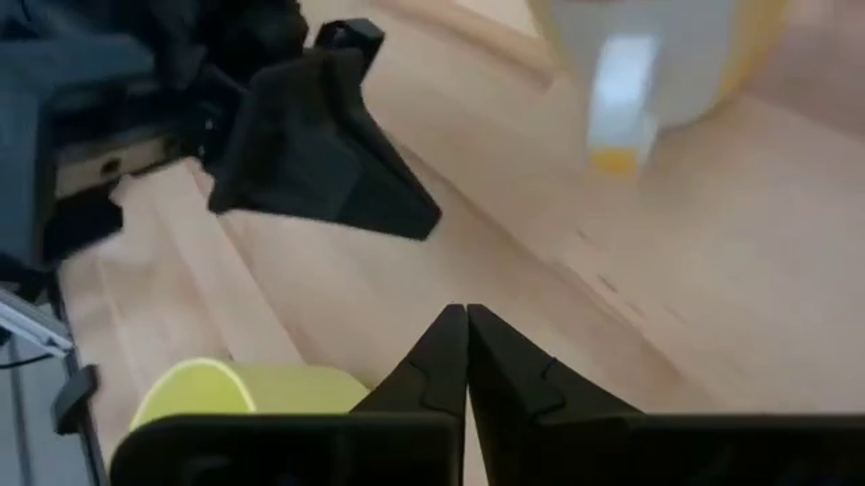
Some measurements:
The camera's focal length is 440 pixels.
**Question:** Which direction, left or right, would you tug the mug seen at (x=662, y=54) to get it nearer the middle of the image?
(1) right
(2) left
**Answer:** (2) left

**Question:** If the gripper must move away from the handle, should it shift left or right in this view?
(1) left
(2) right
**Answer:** (1) left

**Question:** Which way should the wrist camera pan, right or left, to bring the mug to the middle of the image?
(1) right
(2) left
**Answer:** (1) right

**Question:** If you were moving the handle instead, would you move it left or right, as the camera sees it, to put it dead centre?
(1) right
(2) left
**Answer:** (2) left

